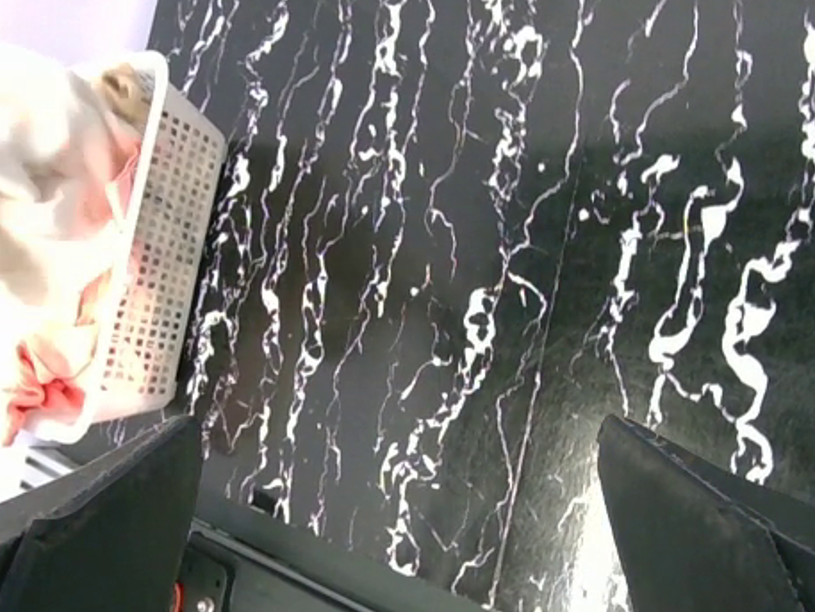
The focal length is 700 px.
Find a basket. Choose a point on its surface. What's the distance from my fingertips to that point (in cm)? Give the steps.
Where the fingertips would meet: pixel (396, 432), depth ≈ 14.9 cm
Basket: pixel (181, 150), depth ≈ 62.3 cm
Ahead = object depth - fingertip depth = 62.3 - 14.9 = 47.4 cm
Right of the fingertips ≈ -19.8 cm
Down from the fingertips ≈ -19.0 cm
Straight-line distance = √(ahead² + right² + down²) = √(47.4² + (-19.8)² + (-19.0)²) = 54.8 cm
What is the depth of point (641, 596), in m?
0.125
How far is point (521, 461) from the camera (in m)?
0.442
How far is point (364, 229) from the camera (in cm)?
55.8
